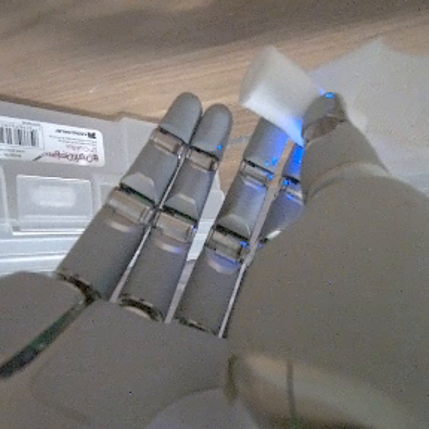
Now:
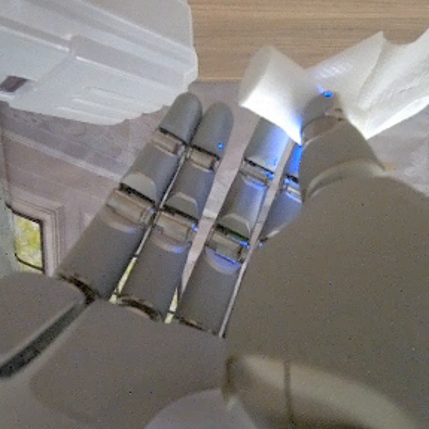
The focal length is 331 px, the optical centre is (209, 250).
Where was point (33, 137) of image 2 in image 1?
hidden
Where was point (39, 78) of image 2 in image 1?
hidden
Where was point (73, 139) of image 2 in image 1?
hidden
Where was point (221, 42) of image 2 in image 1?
hidden
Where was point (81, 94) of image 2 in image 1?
hidden
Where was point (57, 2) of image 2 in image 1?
hidden
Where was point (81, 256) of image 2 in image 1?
on the gripper
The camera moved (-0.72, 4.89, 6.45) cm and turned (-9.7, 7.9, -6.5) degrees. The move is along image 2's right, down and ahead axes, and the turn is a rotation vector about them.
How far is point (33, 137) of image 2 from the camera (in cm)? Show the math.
Same point in image 1: hidden, so can't triangulate
Depth by eye ≈ 53.5 cm
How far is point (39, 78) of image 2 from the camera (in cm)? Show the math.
Same point in image 1: hidden, so can't triangulate
Depth by eye ≈ 20.5 cm
